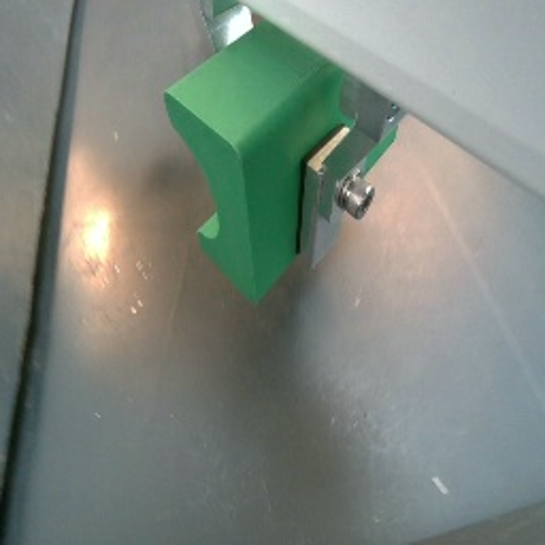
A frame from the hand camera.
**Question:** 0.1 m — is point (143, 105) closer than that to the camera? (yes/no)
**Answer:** no

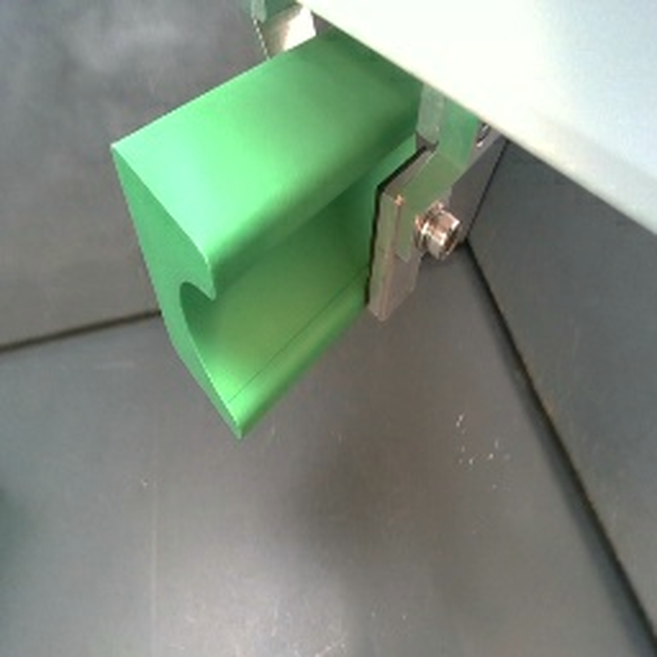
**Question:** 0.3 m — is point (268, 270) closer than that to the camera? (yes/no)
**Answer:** yes

